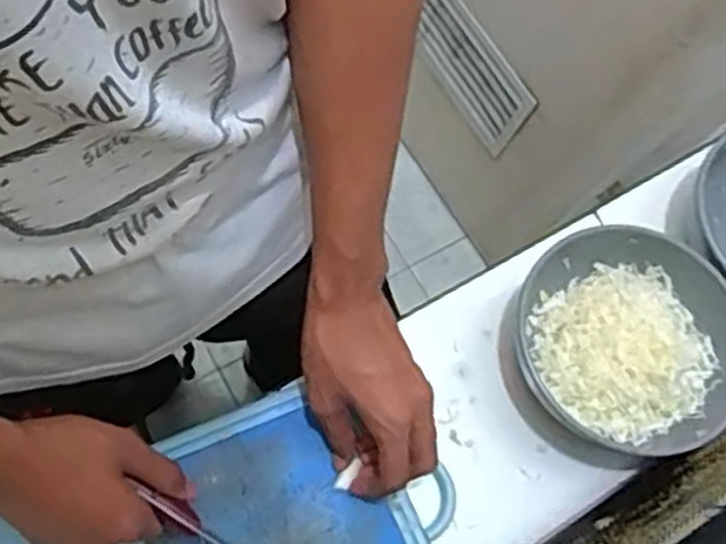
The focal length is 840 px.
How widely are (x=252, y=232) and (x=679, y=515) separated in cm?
32.3

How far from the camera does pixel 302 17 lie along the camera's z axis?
16.30 inches

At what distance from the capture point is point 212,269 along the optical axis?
19.48 inches

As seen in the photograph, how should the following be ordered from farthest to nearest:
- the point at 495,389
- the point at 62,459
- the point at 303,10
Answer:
the point at 495,389 → the point at 62,459 → the point at 303,10

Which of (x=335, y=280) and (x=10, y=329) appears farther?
(x=335, y=280)

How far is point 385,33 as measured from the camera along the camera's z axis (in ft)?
1.365

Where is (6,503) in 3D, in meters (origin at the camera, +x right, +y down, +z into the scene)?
(-0.206, 0.133, 0.464)

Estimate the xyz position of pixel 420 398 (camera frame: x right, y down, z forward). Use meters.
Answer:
(0.033, 0.079, 0.537)

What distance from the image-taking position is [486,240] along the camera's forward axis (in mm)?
1516

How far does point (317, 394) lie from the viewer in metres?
0.541

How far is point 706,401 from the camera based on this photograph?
636 millimetres

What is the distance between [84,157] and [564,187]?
0.939m

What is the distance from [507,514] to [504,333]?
0.436 ft

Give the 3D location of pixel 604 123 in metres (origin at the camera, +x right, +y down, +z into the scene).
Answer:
(0.297, -0.190, 1.099)

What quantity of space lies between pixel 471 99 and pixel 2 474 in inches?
40.36

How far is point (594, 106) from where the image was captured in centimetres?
110.3

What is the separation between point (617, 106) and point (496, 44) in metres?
0.213

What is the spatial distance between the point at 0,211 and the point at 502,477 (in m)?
0.427

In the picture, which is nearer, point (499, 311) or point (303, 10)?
point (303, 10)

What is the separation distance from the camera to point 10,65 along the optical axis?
0.276 meters

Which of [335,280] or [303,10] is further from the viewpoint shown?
[335,280]

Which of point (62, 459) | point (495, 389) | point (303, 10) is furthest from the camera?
point (495, 389)

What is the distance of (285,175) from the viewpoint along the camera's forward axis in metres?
0.516
